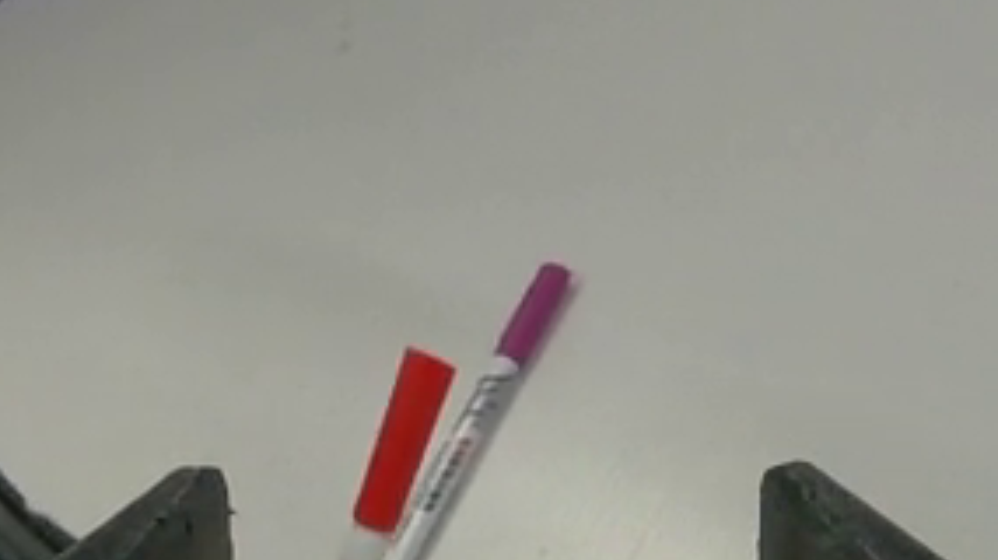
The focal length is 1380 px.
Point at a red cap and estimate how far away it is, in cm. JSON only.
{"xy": [421, 383], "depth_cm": 29.9}
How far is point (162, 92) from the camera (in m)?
0.645
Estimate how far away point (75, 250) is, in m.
0.601
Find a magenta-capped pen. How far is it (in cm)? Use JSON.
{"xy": [523, 337], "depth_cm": 49.0}
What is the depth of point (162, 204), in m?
0.600
